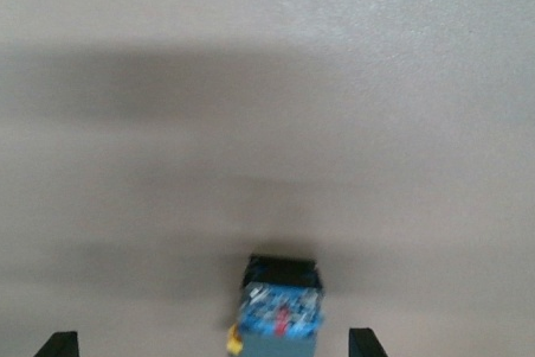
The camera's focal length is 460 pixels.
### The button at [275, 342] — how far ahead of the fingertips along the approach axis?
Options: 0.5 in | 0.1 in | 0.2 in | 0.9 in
0.9 in

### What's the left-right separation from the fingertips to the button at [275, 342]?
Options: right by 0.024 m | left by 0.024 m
right by 0.024 m

